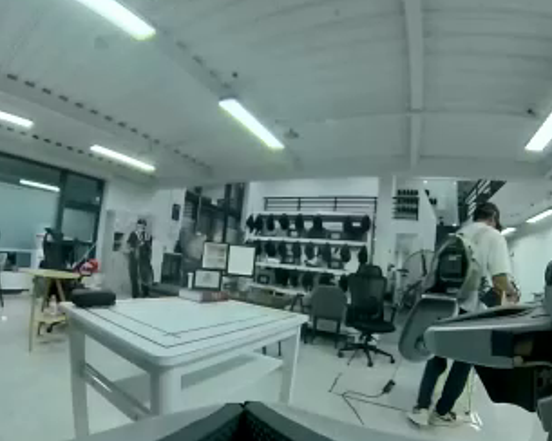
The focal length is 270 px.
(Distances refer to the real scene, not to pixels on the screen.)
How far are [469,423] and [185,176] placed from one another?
5384 mm

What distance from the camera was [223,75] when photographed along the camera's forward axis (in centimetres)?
271.7

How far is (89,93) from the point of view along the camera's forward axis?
2.87m

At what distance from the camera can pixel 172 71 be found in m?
2.63

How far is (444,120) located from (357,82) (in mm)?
1285

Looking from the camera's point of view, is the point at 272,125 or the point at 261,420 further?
the point at 272,125

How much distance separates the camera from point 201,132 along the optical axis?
4.00m

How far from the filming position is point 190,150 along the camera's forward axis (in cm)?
468.7

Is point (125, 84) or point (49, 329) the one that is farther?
point (125, 84)

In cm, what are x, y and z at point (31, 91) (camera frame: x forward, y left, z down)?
(251.8, 290.6, -173.0)

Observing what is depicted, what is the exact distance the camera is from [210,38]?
222.4cm

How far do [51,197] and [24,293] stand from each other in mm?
1836

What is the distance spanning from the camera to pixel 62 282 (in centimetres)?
219.3

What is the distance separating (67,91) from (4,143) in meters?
2.12

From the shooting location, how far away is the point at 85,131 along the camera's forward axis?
374.0 centimetres

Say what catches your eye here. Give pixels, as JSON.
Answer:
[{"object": "backpack", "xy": [471, 279]}]

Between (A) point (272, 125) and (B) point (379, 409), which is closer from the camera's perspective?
(B) point (379, 409)

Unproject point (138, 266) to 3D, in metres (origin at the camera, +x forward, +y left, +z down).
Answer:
(4.399, 2.423, 0.773)
